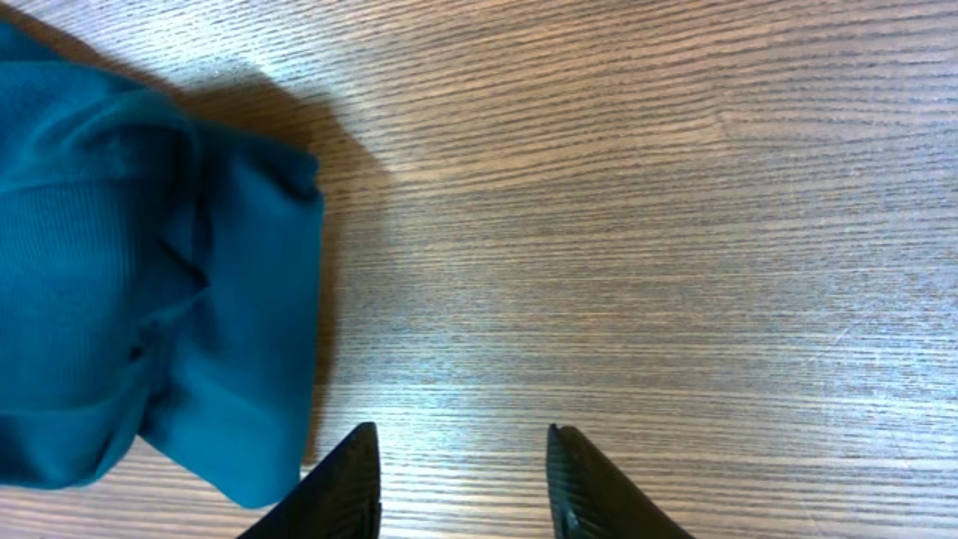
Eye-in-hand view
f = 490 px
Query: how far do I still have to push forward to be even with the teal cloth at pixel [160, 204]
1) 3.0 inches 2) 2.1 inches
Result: 1)
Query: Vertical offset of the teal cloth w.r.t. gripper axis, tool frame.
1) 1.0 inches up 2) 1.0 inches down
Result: 1)
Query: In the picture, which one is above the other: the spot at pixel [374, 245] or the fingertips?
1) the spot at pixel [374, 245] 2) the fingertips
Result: 1)
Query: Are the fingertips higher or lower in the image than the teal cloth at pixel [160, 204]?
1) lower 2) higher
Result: 1)
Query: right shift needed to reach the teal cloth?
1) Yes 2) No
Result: 2)
